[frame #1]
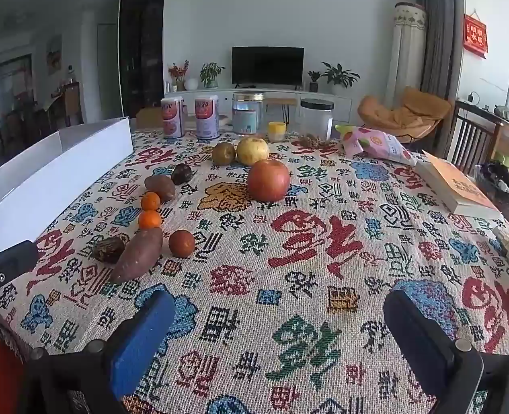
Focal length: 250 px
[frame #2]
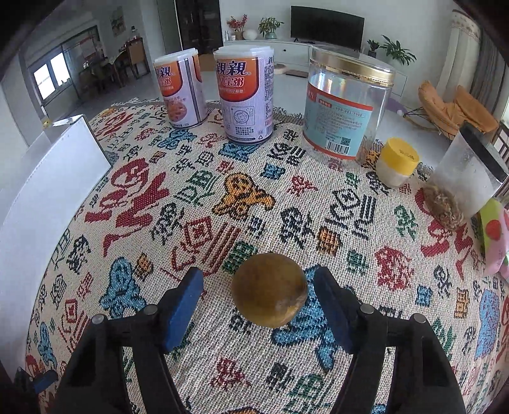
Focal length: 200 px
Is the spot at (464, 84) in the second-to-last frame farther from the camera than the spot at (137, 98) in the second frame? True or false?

True

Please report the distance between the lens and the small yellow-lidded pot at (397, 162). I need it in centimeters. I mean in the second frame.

16.2 centimeters

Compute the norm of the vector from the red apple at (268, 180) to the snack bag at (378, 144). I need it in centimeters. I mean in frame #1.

33.7 centimeters

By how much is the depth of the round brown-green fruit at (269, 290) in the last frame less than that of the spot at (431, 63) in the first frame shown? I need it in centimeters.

166.1 centimeters

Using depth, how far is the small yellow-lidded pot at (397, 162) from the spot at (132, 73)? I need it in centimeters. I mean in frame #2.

448.3 centimeters

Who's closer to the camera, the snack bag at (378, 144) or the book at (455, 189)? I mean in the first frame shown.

The book

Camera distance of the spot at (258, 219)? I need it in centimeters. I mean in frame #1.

33.8 centimeters

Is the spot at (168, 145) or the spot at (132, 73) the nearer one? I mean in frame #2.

The spot at (168, 145)

